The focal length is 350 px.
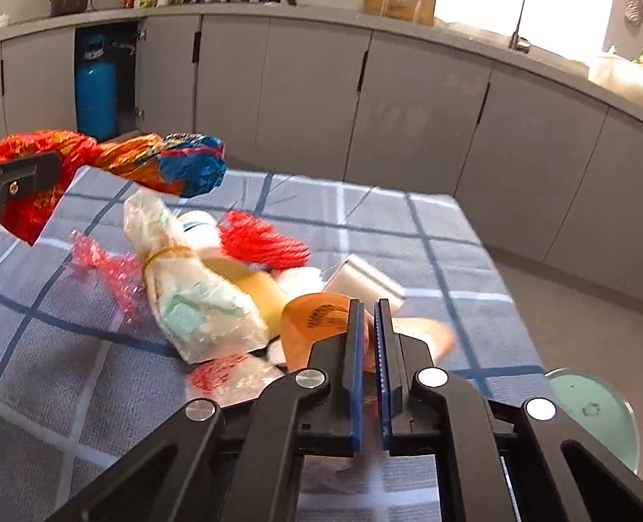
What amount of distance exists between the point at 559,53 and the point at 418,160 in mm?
931

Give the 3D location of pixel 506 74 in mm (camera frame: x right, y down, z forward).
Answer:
(576, -585, 885)

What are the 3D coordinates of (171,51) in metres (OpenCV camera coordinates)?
(-0.762, -0.975, 1.372)

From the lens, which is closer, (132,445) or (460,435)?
(460,435)

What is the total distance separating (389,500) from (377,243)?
29.0cm

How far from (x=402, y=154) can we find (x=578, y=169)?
641 mm

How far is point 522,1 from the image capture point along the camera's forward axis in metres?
0.984

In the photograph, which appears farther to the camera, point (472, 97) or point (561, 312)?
point (561, 312)

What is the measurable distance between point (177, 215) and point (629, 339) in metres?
1.502

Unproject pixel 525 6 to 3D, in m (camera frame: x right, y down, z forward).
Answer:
(0.827, -1.054, 0.992)

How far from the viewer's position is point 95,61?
4.452 feet

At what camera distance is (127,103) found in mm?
1644

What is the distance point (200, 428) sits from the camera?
6.6 centimetres

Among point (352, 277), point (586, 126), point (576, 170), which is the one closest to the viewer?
point (352, 277)

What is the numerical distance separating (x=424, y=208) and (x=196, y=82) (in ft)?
4.590

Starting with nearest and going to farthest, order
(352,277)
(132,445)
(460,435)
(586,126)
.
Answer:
(460,435) < (132,445) < (352,277) < (586,126)

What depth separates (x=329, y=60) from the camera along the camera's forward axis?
112.0 centimetres

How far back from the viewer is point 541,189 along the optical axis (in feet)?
3.371

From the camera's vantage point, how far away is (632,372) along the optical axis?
0.820 metres

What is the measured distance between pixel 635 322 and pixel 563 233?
565 mm

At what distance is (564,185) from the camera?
0.979 meters

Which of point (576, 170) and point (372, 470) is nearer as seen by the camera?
point (372, 470)

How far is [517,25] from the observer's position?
3.475 ft
